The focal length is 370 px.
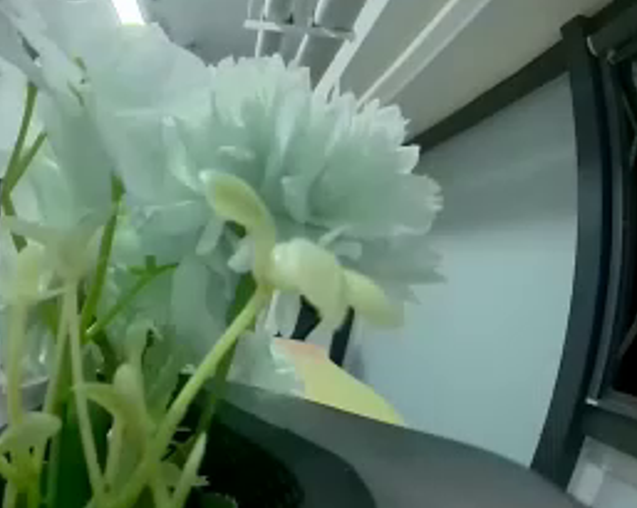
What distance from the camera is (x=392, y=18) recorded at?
130.5 cm

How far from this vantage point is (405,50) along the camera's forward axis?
4.861 feet

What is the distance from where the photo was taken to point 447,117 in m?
1.67

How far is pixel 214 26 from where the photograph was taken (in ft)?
10.30

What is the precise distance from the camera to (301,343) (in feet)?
6.30

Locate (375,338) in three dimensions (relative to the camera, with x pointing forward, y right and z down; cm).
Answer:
(224.3, 32.2, 46.1)

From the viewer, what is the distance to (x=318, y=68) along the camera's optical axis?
66.30 inches

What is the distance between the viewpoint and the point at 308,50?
153.9 cm

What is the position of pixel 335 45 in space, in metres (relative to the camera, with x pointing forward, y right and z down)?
(1.482, 0.125, -0.838)

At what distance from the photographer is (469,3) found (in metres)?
0.97

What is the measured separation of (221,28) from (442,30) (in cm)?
282.1

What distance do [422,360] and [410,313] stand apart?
0.25 metres
